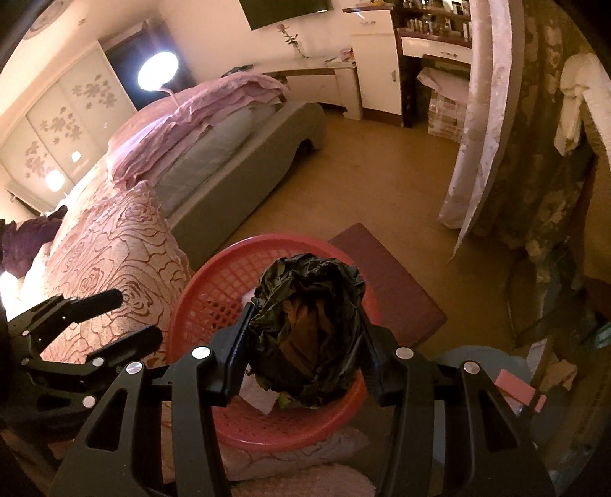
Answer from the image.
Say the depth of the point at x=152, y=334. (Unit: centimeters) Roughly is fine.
The point at x=152, y=334 sits about 11 centimeters away.
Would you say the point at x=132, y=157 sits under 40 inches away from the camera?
yes
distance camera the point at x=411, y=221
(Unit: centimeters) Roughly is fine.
That's 85 centimeters.
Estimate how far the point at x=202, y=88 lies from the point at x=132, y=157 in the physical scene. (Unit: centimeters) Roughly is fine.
That's roughly 59 centimeters.
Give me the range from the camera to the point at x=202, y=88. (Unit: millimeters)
The camera is 945 millimeters from the point at x=202, y=88.
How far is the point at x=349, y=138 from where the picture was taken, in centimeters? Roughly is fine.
126 centimeters or so.
